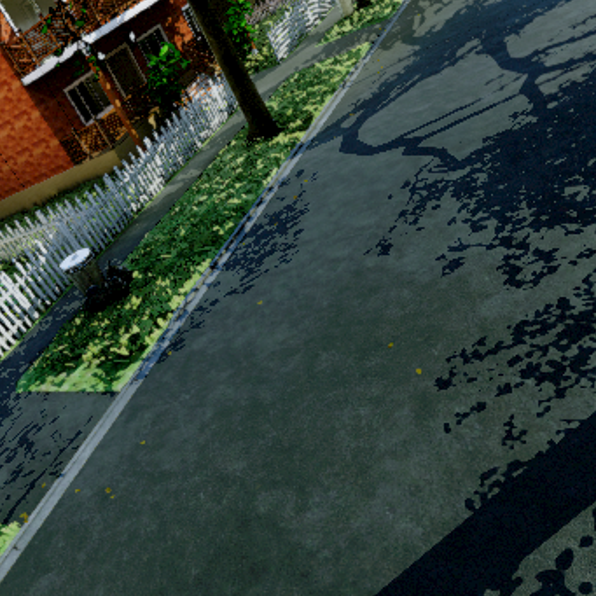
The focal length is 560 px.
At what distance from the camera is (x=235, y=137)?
52.8 ft

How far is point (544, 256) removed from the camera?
6381 mm

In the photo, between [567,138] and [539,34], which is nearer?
[567,138]

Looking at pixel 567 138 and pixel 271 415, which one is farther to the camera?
pixel 567 138

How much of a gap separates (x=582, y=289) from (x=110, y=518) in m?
5.20

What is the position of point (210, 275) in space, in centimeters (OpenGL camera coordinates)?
(-155, 34, -971)

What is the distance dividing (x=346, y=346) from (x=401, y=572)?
2864 mm

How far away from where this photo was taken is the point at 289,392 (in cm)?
613

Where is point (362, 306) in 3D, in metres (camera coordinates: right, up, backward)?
(0.73, -0.15, -6.94)

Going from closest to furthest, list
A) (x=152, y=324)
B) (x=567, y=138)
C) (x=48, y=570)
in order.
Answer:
1. (x=48, y=570)
2. (x=567, y=138)
3. (x=152, y=324)

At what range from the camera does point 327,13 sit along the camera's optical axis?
2638 centimetres

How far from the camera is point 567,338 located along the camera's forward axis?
5267 mm

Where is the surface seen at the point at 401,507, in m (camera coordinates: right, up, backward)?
(0.80, -1.68, -4.37)

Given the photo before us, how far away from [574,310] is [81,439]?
19.3ft

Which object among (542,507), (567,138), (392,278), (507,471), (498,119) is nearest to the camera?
(542,507)

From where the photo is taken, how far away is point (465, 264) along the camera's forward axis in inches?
268

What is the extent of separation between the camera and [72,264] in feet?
32.7

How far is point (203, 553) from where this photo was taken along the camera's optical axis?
15.4ft

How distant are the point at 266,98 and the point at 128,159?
4.98 meters

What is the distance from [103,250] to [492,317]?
389 inches

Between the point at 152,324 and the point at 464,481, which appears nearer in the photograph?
the point at 464,481

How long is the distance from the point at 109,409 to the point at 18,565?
2.42 metres

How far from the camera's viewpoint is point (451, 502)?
4.26m
